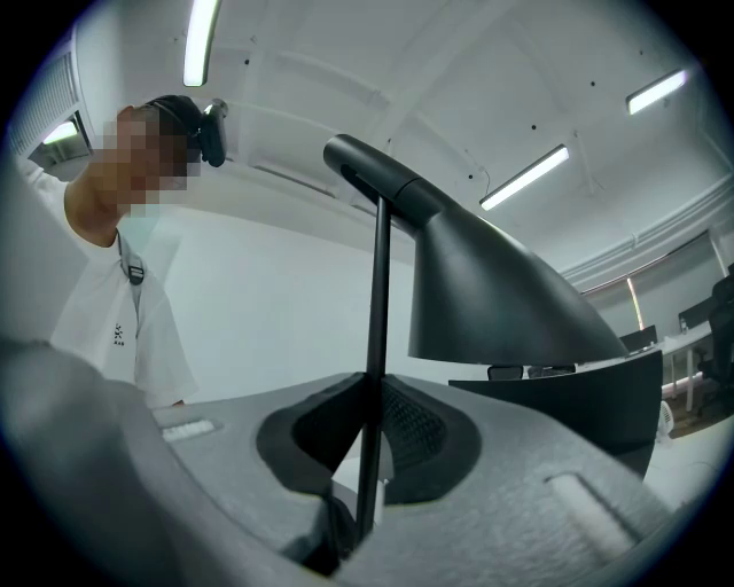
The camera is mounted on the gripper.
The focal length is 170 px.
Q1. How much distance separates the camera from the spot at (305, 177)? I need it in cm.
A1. 216.3 centimetres

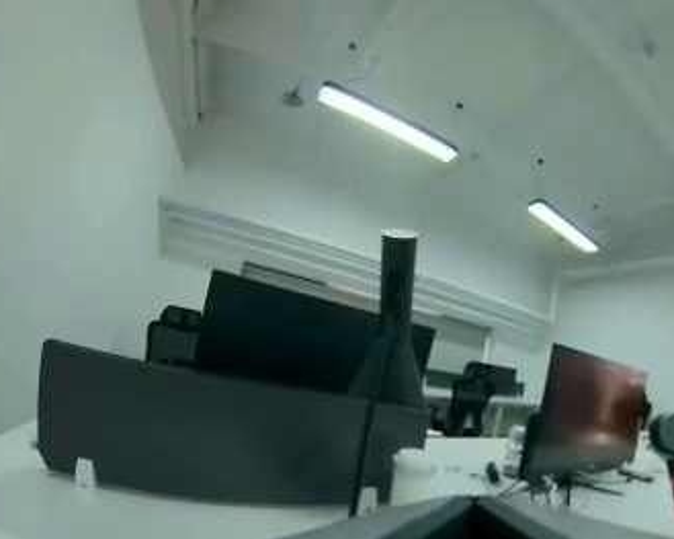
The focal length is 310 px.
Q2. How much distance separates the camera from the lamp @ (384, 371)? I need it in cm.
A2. 41.4 centimetres

